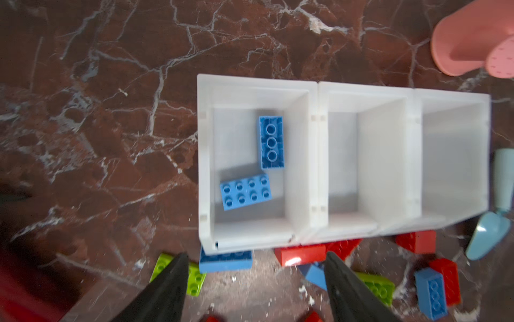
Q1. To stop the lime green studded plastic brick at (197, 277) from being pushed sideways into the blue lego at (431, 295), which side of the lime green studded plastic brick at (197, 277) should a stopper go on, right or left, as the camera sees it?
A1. Right

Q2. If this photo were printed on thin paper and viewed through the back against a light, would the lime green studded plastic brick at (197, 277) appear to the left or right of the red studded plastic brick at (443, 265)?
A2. Right

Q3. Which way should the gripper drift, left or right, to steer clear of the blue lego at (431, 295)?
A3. Left

